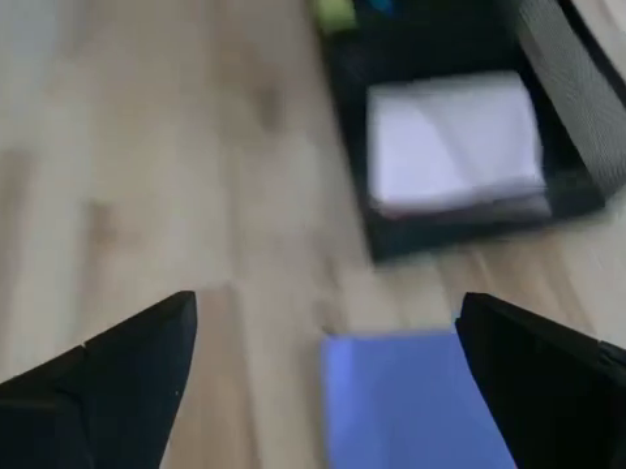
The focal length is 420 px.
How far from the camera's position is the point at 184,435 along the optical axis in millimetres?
176

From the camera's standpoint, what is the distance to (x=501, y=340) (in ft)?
0.289

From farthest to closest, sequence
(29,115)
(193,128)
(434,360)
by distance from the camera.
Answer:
(29,115), (193,128), (434,360)

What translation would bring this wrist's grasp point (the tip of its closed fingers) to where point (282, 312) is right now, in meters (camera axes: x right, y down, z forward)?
(-0.019, 0.017, 0.084)

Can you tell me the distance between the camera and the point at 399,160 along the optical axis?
0.217m

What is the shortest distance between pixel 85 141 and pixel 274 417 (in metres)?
0.197

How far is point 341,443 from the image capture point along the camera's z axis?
0.550 feet

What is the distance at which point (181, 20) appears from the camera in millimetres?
286

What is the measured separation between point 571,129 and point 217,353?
192mm

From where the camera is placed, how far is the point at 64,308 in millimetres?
207

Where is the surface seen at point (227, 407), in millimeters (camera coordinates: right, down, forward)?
(-37, 74, 179)

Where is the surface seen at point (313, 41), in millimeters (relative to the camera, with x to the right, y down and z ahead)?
(0, -120, 261)

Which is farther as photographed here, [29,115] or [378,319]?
[29,115]

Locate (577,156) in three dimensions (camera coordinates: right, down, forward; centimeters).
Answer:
(12.1, -3.6, 19.9)

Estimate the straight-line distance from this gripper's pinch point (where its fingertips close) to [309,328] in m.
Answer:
0.083

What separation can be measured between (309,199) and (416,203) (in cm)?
5.2

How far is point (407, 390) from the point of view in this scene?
17.3 centimetres

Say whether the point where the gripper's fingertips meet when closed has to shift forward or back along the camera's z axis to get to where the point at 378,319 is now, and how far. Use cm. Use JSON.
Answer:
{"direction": "forward", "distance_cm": 7.7}

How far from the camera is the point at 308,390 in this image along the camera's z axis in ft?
0.585

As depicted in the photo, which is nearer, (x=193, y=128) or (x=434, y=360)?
(x=434, y=360)

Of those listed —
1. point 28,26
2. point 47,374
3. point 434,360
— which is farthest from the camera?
point 28,26

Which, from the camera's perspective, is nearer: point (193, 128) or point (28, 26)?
point (193, 128)

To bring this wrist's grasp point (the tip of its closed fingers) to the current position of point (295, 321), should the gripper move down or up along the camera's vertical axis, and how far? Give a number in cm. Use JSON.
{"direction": "down", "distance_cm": 2.0}

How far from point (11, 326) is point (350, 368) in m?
0.172

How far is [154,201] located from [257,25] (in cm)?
13.7

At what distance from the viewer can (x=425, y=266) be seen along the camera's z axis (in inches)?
7.63
